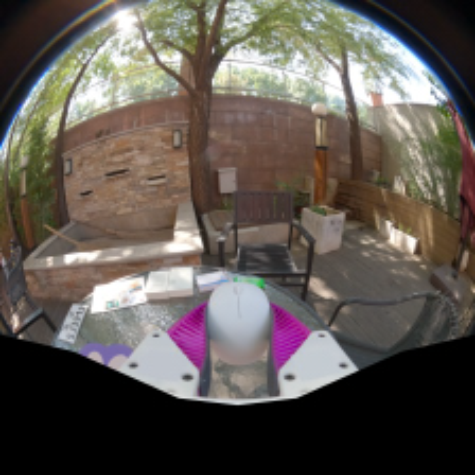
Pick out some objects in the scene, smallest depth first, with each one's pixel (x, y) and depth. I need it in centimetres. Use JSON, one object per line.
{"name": "white book", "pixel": [155, 287], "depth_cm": 52.2}
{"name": "white book", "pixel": [206, 283], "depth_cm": 56.3}
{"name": "white book", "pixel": [181, 278], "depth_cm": 56.9}
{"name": "dark patio chair", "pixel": [249, 206], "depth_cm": 148.8}
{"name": "lamp post", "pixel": [321, 111], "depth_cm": 207.4}
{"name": "white planter box", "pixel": [327, 232], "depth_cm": 219.0}
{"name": "white planter box", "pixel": [384, 227], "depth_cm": 277.3}

